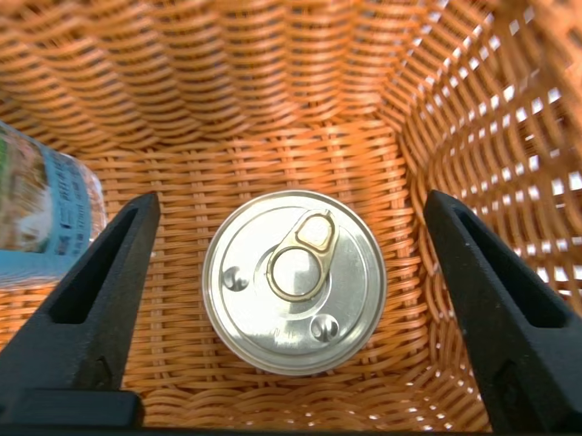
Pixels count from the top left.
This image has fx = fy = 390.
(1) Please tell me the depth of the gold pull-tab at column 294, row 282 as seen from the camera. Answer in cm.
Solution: ~14.5 centimeters
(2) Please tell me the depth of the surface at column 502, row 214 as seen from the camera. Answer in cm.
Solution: ~14.7 centimeters
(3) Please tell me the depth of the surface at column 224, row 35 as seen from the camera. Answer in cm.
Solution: ~14.9 centimeters
